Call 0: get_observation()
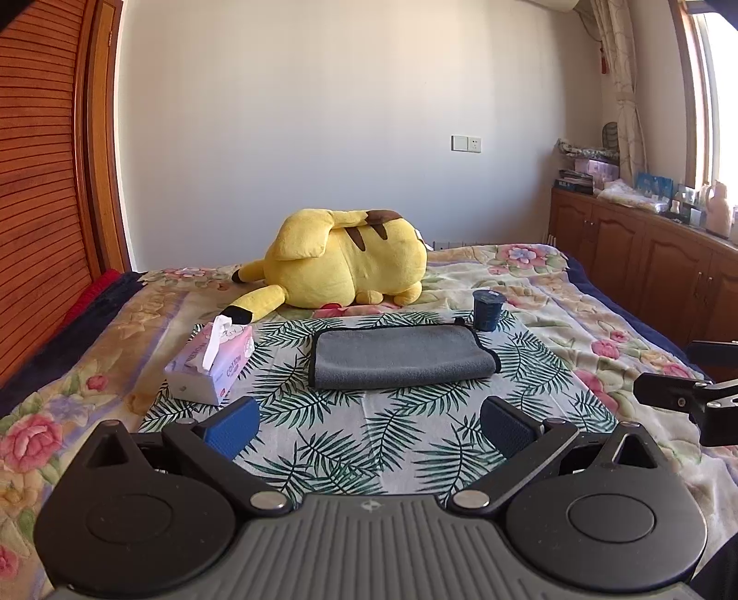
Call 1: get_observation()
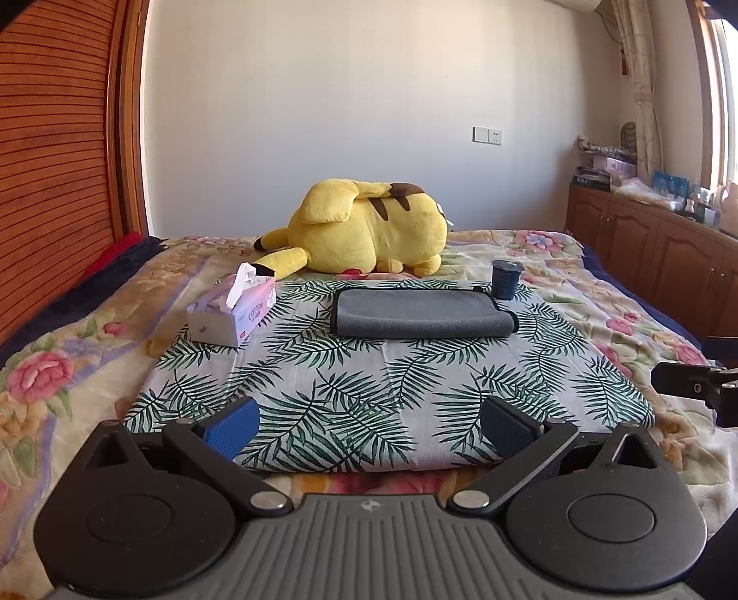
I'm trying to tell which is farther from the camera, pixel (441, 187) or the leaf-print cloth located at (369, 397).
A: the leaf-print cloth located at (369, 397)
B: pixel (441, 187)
B
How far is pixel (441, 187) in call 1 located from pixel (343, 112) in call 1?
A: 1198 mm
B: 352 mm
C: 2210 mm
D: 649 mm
D
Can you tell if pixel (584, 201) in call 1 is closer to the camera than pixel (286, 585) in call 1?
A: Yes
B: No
B
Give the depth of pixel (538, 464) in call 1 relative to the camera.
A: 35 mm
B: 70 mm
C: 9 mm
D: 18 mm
B
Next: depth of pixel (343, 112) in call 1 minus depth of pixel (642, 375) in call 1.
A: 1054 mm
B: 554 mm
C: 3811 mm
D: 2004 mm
A
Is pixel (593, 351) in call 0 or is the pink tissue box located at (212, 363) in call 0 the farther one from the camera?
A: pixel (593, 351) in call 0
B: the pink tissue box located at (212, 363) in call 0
A
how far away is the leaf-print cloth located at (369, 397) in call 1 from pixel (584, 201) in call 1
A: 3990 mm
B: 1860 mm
B
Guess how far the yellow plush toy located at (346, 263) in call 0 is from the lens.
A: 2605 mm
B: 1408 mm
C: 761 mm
C
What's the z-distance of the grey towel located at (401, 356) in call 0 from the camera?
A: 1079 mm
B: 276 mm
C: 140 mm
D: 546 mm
D
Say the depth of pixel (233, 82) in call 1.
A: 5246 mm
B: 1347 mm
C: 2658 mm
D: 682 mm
B
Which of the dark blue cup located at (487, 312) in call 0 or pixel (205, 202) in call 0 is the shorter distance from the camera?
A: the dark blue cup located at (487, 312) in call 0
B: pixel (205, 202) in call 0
A
